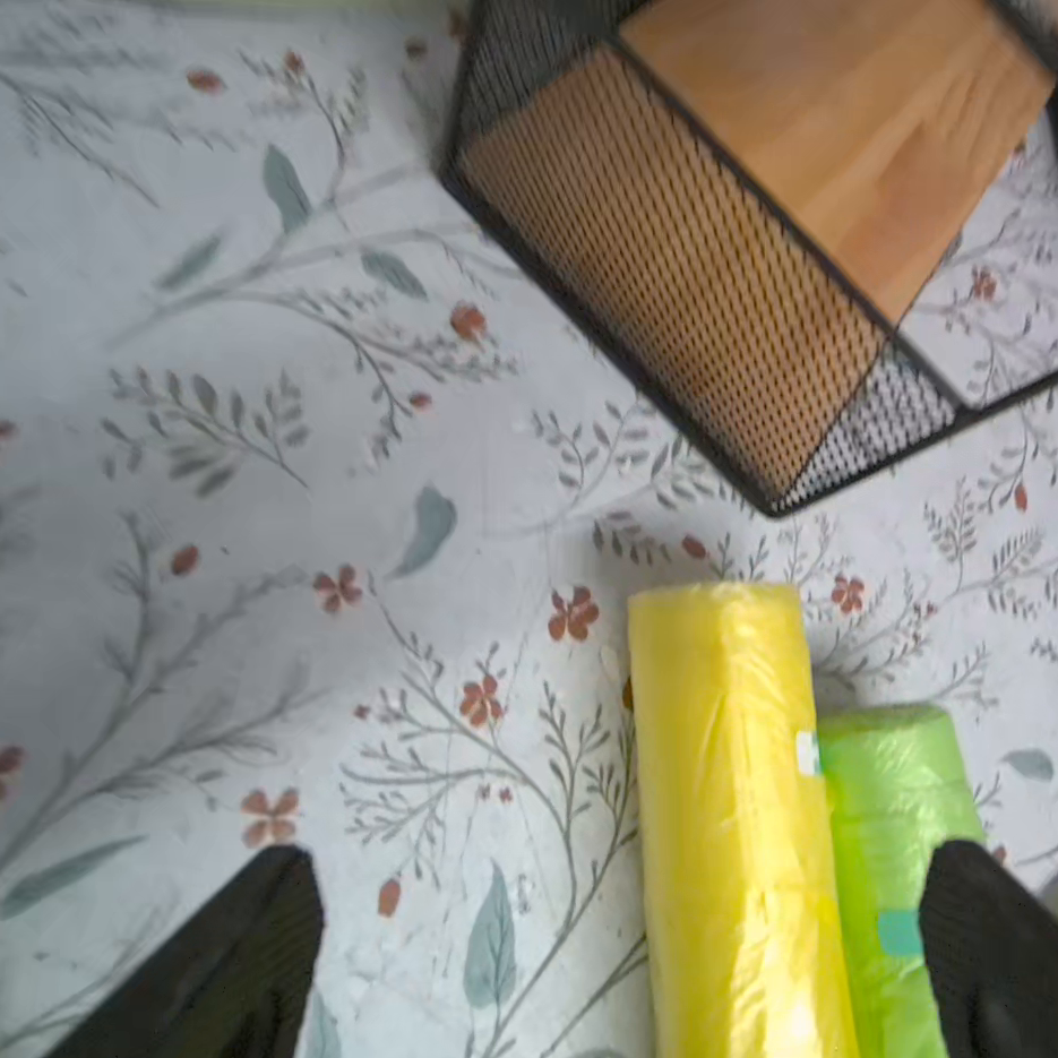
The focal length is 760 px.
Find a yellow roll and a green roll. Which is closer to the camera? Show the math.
Yellow roll: pixel (756, 1050), depth ≈ 17.4 cm
Green roll: pixel (892, 763), depth ≈ 21.5 cm
Compare the depths: 17.4 < 21.5
Closer to the camera: yellow roll
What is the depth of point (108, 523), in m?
0.19
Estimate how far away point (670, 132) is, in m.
0.18
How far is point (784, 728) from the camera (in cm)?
19.9
